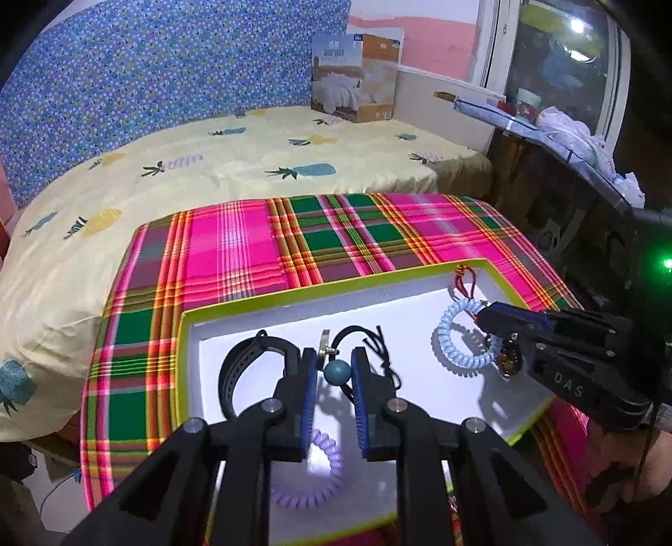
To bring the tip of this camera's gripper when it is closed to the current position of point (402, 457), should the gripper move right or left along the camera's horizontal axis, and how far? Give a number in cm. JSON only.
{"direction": "right", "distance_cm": 1.9}

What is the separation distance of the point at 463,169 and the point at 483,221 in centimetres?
62.2

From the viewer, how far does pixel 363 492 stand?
115mm

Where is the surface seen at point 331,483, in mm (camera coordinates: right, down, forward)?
(-1, 109, 115)

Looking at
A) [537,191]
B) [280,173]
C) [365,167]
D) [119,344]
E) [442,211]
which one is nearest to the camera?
[119,344]

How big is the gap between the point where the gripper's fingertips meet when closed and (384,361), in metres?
0.06

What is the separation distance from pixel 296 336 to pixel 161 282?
0.468ft

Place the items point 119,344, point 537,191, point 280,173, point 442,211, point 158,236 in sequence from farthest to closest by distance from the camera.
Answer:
point 537,191 > point 280,173 > point 442,211 > point 158,236 > point 119,344

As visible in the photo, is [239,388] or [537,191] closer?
[239,388]

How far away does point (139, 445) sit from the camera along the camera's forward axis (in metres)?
0.11

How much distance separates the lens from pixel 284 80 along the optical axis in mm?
1057

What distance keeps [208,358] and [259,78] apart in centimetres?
141.9

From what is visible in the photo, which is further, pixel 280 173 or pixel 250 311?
pixel 280 173

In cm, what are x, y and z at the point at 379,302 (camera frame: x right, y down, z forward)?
(4.0, 1.2, 21.4)

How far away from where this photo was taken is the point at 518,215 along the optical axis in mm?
1010

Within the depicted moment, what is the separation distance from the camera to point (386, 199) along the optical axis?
1.152 feet

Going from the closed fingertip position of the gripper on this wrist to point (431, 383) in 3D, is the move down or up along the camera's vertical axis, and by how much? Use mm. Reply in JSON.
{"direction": "down", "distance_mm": 34}

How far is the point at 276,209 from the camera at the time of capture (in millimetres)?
303

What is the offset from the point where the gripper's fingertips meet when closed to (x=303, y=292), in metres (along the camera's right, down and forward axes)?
(-0.020, -0.032, 0.050)

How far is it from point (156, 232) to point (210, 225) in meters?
0.07

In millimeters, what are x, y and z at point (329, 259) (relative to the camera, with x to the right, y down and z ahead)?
(-3, -28, 252)

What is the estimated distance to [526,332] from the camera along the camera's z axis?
5.03 inches

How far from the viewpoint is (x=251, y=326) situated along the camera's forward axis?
181 mm

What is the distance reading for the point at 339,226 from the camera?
11.52 inches

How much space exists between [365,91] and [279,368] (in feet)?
4.46

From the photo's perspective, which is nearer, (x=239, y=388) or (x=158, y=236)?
(x=239, y=388)

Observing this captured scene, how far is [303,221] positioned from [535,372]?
10.49 inches
